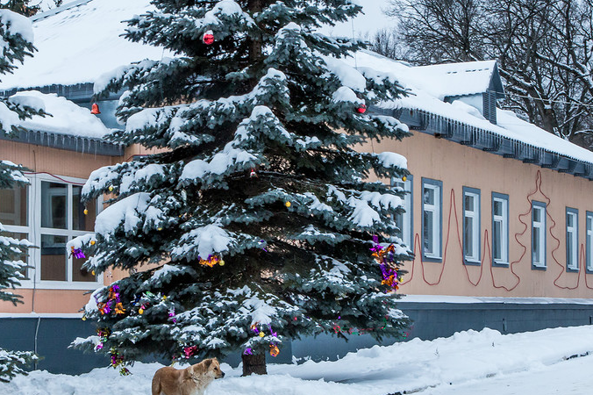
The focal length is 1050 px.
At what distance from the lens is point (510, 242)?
25.0 meters

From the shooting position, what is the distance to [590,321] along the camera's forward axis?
91.5 feet

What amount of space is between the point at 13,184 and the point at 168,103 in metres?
5.60

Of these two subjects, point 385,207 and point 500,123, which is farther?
point 500,123

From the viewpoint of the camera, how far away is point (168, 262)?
13.7 metres

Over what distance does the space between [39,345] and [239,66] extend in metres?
5.31

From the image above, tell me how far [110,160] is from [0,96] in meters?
8.22

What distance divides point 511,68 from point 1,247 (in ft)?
137

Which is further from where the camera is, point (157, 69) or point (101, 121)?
point (101, 121)

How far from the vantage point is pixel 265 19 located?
13625 mm

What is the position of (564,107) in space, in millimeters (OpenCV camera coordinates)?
(12569, -4219, 48930)

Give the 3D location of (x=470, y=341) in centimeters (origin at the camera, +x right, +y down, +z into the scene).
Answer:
(335, 276, 1998)

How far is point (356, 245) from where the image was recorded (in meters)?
13.9

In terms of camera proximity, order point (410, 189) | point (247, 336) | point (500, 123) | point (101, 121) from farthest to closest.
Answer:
point (500, 123)
point (410, 189)
point (101, 121)
point (247, 336)

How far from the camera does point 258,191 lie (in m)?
13.6

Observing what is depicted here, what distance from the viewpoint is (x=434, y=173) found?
2188 centimetres

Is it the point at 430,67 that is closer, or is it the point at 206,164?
the point at 206,164

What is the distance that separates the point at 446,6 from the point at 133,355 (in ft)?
125

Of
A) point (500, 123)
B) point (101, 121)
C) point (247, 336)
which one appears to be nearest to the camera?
point (247, 336)

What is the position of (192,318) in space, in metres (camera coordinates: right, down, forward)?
(-1.25, 1.45, 12.59)

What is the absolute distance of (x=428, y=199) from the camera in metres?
22.0

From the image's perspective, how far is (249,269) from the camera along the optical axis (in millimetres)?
13741

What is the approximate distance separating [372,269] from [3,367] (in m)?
6.26
